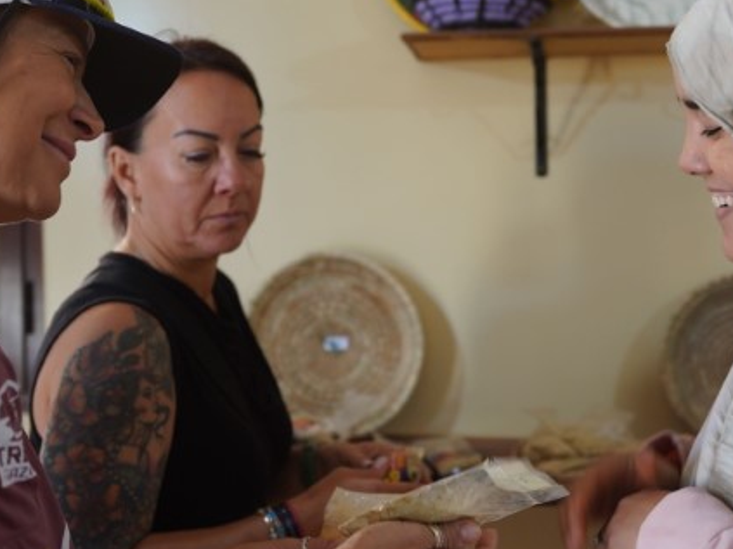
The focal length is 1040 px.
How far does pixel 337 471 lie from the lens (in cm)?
181

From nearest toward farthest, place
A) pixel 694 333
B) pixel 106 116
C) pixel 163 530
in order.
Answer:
pixel 106 116, pixel 163 530, pixel 694 333

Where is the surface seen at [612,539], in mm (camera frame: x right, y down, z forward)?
(306, 329, 1289)

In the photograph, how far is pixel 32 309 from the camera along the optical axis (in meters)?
2.90

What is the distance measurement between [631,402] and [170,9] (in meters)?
1.56

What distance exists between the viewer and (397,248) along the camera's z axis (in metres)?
2.67

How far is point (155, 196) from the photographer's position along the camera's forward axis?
1.78 metres

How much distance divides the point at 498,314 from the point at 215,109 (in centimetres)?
108

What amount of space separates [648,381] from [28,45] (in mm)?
1916

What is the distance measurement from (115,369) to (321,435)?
36.6 inches

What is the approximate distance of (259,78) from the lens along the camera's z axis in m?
2.71

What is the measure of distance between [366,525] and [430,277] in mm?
1379

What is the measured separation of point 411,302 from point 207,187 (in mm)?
917

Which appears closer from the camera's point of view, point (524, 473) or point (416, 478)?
point (524, 473)

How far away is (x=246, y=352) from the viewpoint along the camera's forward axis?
6.06ft

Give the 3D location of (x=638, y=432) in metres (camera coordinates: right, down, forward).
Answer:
(0.67, 0.39, 2.55)

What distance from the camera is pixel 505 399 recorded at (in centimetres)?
263

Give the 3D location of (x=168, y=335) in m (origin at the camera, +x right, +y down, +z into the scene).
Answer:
(-0.29, 0.09, 1.58)

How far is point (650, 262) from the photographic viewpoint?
2.55 m

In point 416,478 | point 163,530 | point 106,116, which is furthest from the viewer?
point 416,478

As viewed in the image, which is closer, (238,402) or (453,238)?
(238,402)

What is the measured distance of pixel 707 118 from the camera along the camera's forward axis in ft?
4.03
